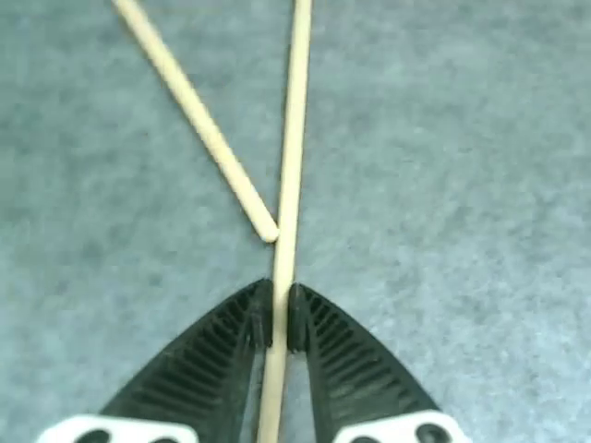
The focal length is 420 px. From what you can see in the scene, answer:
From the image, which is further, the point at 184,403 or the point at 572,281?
the point at 572,281

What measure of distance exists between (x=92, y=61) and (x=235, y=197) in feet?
0.212

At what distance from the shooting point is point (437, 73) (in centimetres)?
15.1

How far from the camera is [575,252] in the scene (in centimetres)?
15.3

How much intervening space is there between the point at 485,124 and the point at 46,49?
0.152 metres

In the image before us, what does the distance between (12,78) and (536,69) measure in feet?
0.600

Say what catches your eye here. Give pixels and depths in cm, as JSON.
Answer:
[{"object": "wooden chopstick", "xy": [295, 129], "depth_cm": 14.4}]

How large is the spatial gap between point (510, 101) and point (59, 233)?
0.162 meters

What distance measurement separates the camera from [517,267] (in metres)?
0.149

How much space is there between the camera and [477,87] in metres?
0.153

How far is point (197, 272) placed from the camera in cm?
13.5

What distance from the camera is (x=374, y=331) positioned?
5.51 inches

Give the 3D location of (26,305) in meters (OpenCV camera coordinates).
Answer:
(-0.084, 0.025, 0.126)

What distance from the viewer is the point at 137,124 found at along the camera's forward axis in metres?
0.138

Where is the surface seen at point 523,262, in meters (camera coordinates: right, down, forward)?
(0.078, 0.014, 0.150)

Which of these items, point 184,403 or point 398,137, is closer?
point 184,403

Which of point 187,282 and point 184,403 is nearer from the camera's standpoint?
point 184,403

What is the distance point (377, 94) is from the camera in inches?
5.80
